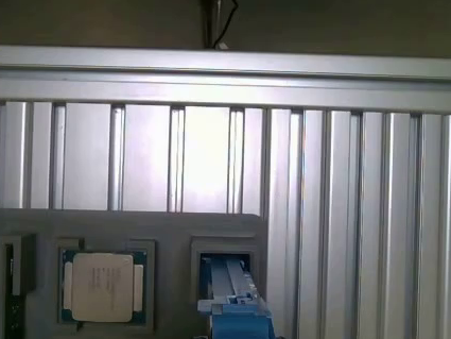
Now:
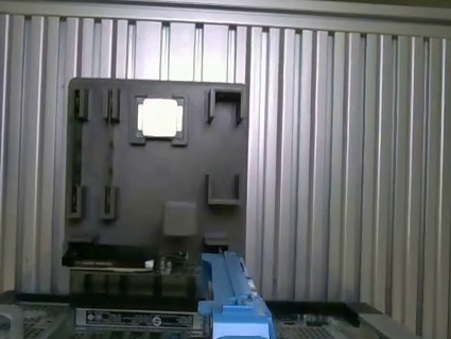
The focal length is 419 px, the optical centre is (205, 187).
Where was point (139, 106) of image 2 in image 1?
[66, 266]
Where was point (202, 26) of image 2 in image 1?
[182, 107]
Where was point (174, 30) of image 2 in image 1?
[133, 116]
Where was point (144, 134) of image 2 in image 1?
[76, 317]
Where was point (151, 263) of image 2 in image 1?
out of view
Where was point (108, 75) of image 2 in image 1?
[19, 202]
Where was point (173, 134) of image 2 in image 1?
[127, 318]
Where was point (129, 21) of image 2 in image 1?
[55, 104]
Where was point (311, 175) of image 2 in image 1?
out of view
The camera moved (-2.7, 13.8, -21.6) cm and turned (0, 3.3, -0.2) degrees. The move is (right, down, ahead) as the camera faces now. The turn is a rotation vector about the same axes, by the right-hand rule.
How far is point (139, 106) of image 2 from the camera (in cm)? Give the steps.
Same point in image 1: (66, 266)
Lens distortion: small
Corrected for the turn = (66, 266) rotated by (0, -3.3, 0.2) degrees = (38, 267)
Parallax in y = 267 - 106 = 161 px
Pixels from centre = 267 - 187 = 80 px
Depth = (focal length * move down - pixels from centre * move ahead) / parallax = (419 * 13.8 - 80 * (-21.6)) / 161 = (5782.2 - (-1728)) / 161 = 7510.2 / 161 = 46.6 cm
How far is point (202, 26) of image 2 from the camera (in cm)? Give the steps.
Same point in image 1: (182, 107)
Lens distortion: small
Corrected for the turn = (182, 107) rotated by (0, -3.3, 0.2) degrees = (158, 106)
Parallax in y = 106 - 26 = 80 px
Pixels from centre = 106 - 187 = -81 px
Depth = (focal length * move down - pixels from centre * move ahead) / parallax = (419 * 13.8 - (-81) * (-21.6)) / 80 = (5782.2 - 1749.6) / 80 = 4032.6 / 80 = 50.4 cm
